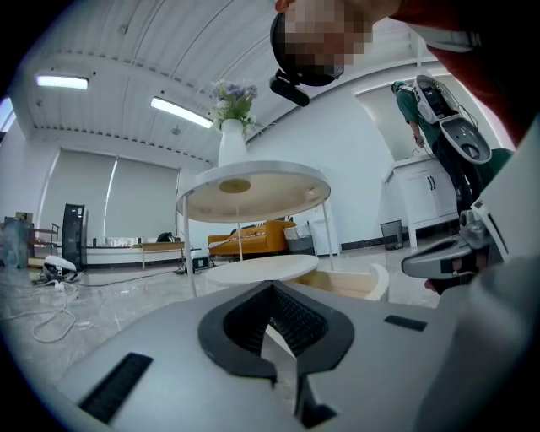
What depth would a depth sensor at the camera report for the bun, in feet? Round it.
Not visible.
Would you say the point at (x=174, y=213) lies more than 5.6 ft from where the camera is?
Yes.
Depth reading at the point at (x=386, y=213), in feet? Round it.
Approximately 4 ft.
